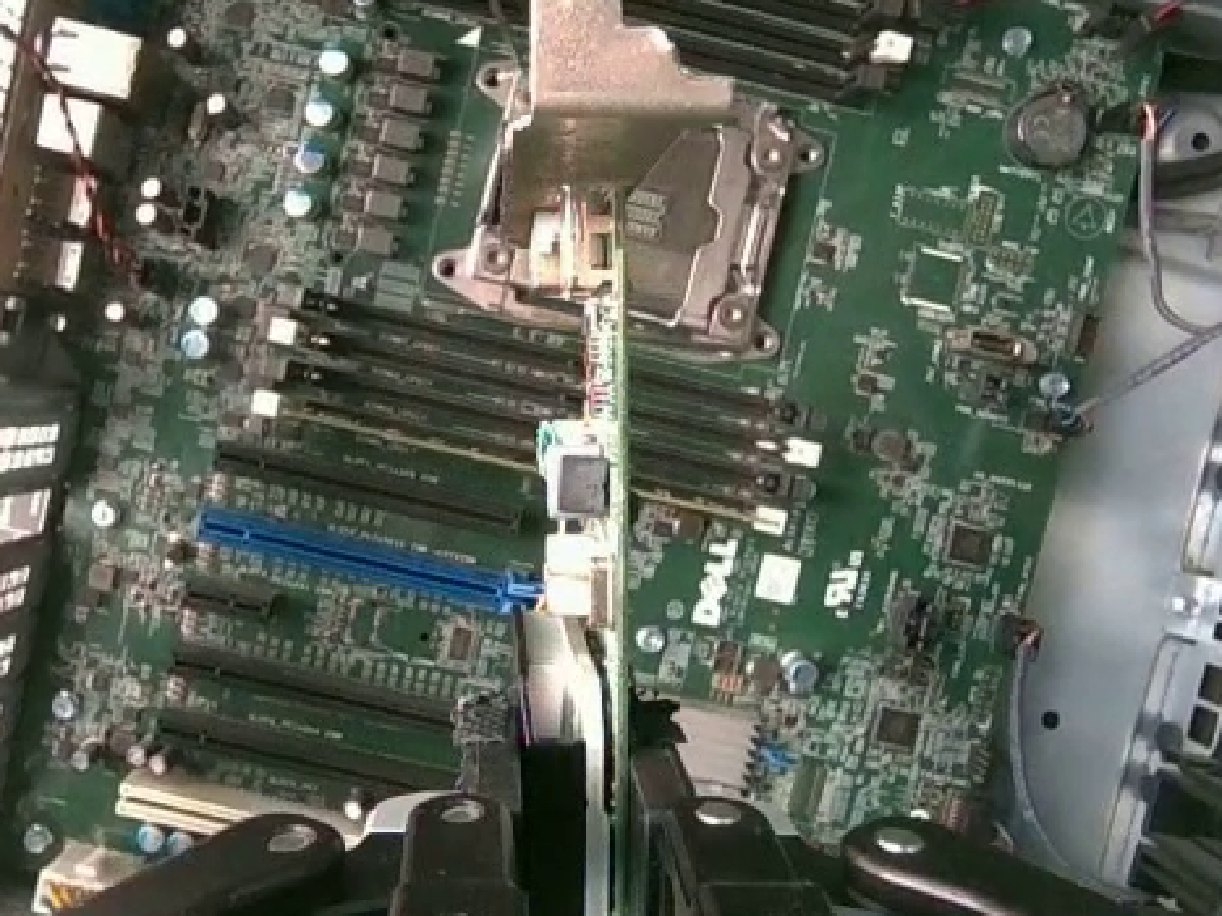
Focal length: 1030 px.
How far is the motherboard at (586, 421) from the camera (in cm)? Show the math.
True span ≈ 29.3 cm
Edge pixels: (67, 311), (1045, 518)
Apparent span = √((1045 − 67)² + (518 − 311)²) = 1000 px
Depth = focal length × true span / apparent span = 1030 × 29.3 / 1000 = 30.2 cm
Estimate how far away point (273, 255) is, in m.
0.297
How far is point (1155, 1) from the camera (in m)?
0.290
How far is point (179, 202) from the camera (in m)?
0.297
